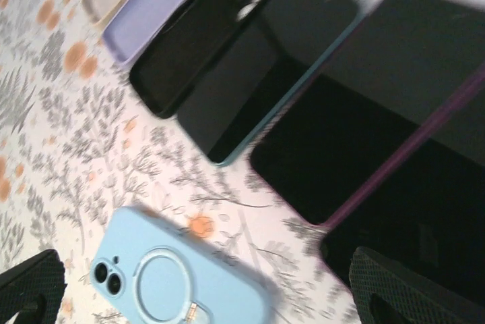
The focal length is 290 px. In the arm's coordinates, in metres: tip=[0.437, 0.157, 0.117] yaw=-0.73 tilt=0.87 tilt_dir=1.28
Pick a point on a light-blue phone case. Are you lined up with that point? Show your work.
Light-blue phone case: at (183, 287)
Where the gripper would land if lowered vertically: (286, 264)
Gap right in the image ≈ -0.071 m
Gap up in the image ≈ -0.015 m
Image right, in the arm's axes = (cos(yaw), sin(yaw)) = (cos(-0.73), sin(-0.73)) = (0.745, -0.667)
Image up, in the arm's axes = (-sin(yaw), cos(yaw)) = (0.667, 0.745)
Move = gap right × image right + gap up × image up = -0.071 × (0.745, -0.667) + (-0.015) × (0.667, 0.745) = (-0.063, 0.036) m
New position = tip + move = (0.437, 0.157) + (-0.063, 0.036) = (0.374, 0.193) m
Length of the move = √((-0.063)² + 0.036²) = 0.073 m
Lined up (within 0.02 m)? 0.073 ≥ 0.02, so no
